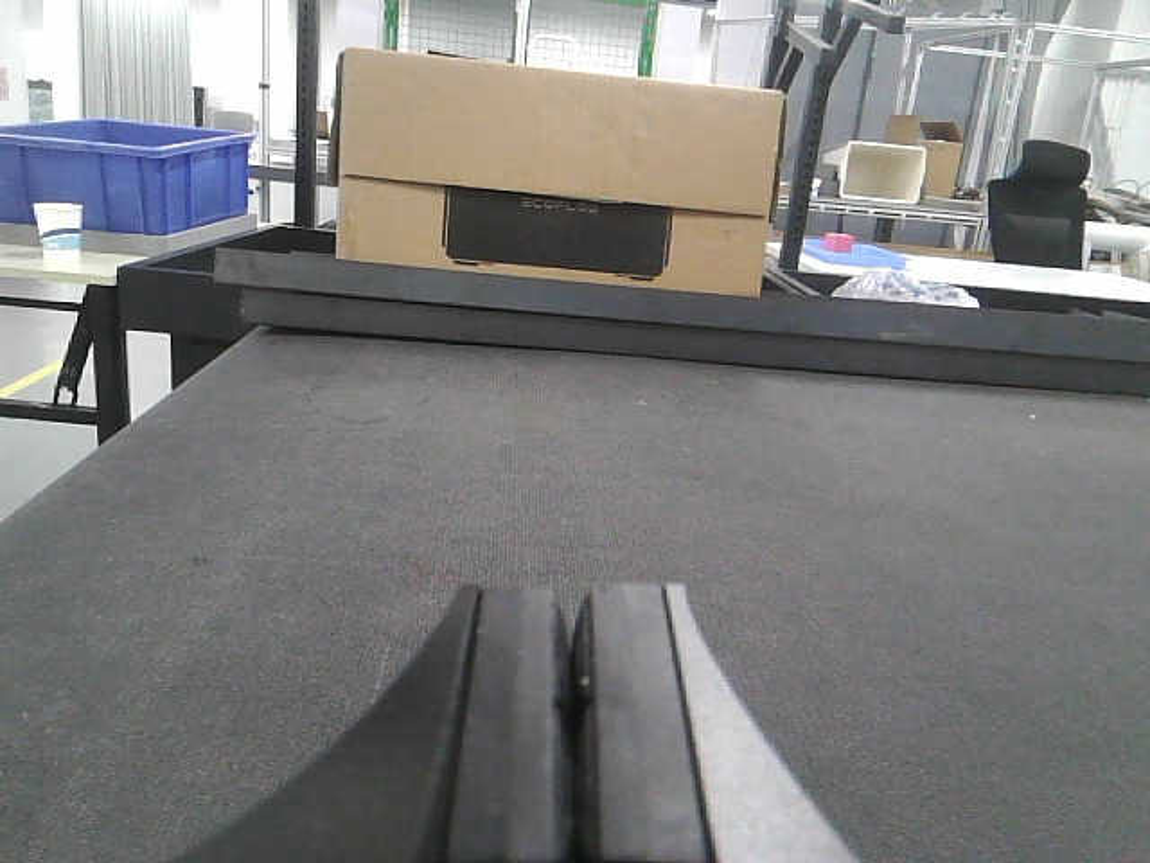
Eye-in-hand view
The overall length of the cardboard box works out to 0.46 meters.
The breadth of the cardboard box is about 0.21 meters.
As the crow flies, the cardboard box to the paper cup is 0.85 meters.
In camera coordinates, the blue bin has a depth of 1.41 meters.
